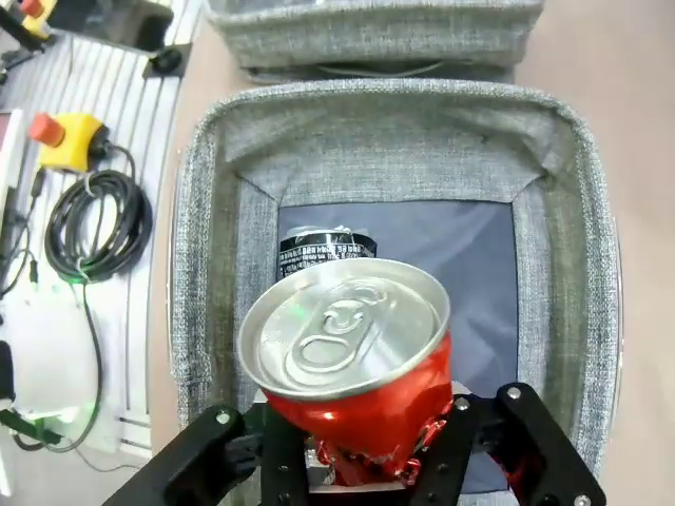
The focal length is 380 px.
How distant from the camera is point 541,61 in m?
0.264

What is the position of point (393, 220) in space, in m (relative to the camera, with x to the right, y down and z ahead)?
(0.036, -0.026, 0.249)

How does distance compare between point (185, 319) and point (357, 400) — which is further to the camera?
point (185, 319)

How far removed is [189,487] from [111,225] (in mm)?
425

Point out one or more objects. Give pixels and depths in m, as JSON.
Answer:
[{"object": "square grey woven-fabric basket", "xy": [212, 211], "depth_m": 0.203}, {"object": "dented red metal drink can", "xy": [353, 373], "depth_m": 0.090}]

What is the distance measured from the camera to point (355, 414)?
87mm

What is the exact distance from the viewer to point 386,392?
87mm

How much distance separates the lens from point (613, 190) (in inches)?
9.62

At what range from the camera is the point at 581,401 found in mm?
170

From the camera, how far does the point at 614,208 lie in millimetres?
243

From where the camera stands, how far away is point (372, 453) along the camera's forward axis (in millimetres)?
89

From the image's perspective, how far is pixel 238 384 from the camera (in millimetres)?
232

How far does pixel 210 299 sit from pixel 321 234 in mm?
70

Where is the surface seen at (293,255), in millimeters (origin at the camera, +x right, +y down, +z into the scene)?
(-24, -3, 203)

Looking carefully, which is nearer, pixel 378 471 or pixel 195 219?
pixel 378 471

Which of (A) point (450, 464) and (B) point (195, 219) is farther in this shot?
(B) point (195, 219)

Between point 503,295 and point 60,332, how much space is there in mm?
429

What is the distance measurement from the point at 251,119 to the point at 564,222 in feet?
0.650
